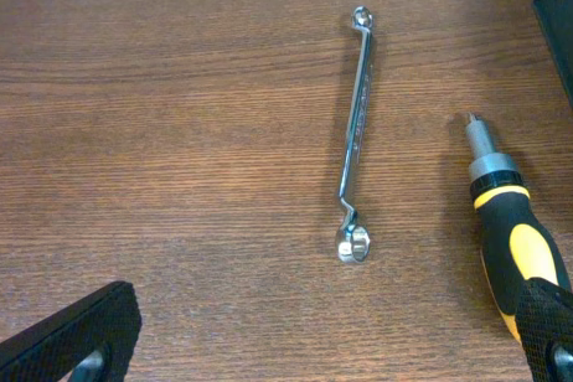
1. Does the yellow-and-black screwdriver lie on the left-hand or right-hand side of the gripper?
Right.
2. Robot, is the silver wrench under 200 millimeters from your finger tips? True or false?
True.
